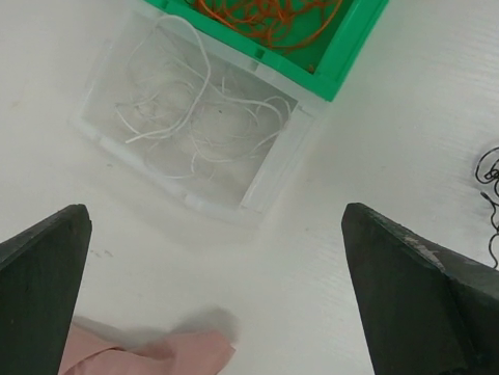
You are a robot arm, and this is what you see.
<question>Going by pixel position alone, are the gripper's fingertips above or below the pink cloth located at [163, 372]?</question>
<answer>above</answer>
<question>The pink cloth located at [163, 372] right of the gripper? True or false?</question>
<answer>false</answer>
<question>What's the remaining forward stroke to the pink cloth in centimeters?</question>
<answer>1.9</answer>
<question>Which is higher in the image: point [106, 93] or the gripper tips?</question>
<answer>point [106, 93]</answer>
